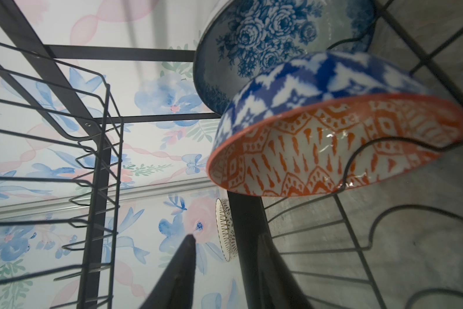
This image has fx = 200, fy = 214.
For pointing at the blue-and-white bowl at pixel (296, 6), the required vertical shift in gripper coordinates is up.
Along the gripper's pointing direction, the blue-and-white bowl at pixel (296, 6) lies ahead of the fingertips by 10.8 centimeters.
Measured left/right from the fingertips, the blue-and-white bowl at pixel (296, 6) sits 5.5 centimeters to the right.
